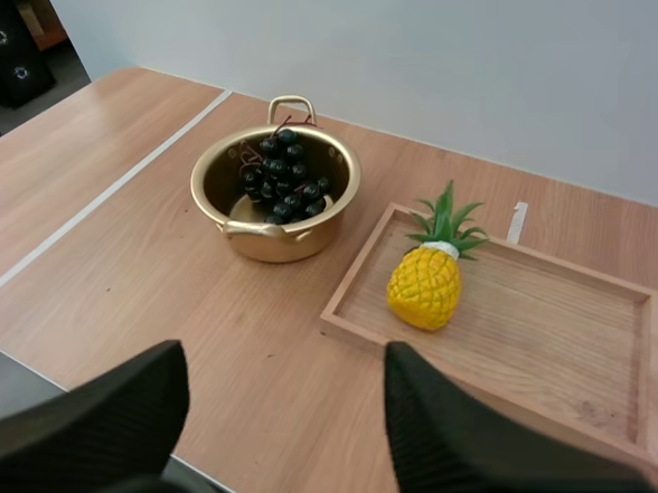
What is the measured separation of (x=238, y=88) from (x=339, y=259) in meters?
0.359

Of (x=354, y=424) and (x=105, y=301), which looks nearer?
(x=354, y=424)

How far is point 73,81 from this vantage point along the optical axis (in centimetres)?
203.4

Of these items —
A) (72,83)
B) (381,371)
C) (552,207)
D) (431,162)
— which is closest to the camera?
(381,371)

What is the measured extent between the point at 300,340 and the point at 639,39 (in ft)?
1.336

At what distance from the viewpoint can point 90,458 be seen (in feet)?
0.262

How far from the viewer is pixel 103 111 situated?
25.07 inches

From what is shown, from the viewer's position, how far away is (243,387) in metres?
0.357

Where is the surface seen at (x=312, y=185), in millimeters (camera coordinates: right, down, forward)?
(-16, -63, 444)

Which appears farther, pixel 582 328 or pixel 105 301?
pixel 105 301

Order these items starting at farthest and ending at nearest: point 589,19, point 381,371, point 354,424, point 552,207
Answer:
point 552,207
point 589,19
point 381,371
point 354,424

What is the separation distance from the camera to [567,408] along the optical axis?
0.329 meters

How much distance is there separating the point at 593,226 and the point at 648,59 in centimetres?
16.8

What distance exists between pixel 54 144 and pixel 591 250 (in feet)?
2.209

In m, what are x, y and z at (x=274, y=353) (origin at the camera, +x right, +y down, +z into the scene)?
(-0.047, 0.093, 0.376)

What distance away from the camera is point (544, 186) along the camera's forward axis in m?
0.507

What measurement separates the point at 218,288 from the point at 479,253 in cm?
26.0

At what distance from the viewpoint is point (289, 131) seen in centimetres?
46.9

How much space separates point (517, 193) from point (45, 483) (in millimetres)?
515

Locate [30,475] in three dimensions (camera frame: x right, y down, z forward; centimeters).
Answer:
(-4.6, 3.5, 6.7)

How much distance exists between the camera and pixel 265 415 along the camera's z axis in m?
0.342

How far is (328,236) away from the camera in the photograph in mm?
433

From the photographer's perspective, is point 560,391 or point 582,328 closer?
point 560,391
